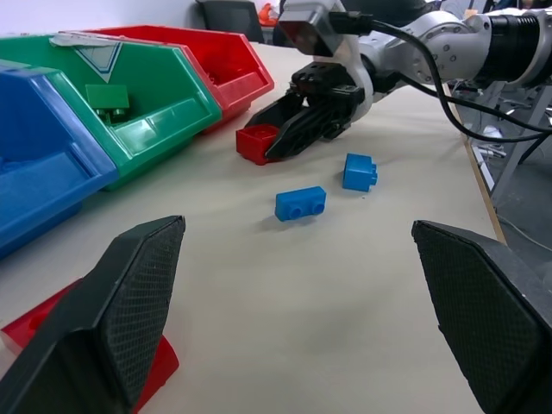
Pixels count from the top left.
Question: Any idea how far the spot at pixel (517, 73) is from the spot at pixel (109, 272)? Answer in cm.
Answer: 36.5 centimetres.

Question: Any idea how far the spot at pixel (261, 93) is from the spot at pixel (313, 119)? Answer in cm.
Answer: 10.9 centimetres.

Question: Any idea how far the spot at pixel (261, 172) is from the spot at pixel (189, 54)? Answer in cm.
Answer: 12.9 centimetres.

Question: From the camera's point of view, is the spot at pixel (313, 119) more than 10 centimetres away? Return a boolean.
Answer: True

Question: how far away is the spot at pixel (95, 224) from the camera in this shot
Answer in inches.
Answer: 7.9 inches.

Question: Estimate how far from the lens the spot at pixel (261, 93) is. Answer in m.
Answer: 0.364 metres.

